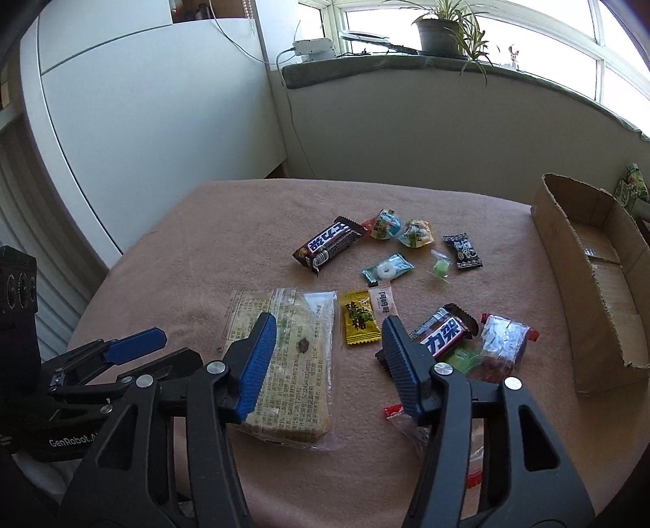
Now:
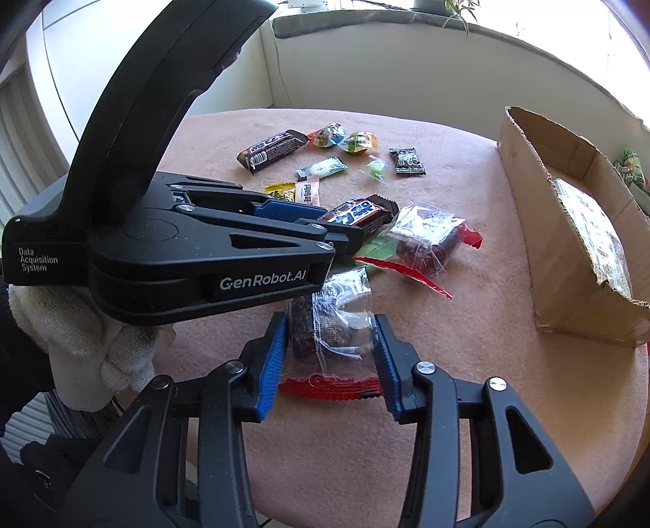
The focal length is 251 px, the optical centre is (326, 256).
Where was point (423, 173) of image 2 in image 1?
[481, 265]
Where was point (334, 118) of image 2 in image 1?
[376, 195]
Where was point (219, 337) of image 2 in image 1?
[333, 458]
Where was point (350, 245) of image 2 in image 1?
hidden
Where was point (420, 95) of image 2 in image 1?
[436, 143]
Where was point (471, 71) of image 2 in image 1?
[484, 114]
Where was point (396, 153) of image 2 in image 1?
[452, 243]
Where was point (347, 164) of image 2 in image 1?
[410, 261]
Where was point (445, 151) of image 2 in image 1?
[491, 231]
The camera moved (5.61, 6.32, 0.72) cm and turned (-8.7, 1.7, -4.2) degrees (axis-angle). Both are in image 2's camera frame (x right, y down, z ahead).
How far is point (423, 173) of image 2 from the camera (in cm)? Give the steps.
Same point in image 1: (481, 265)
Lens distortion: too large to triangulate
Depth by eye ≈ 21.0 cm
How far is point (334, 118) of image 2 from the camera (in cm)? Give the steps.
Same point in image 1: (376, 195)
Lens distortion: too large to triangulate
Depth by eye ≈ 30.9 cm
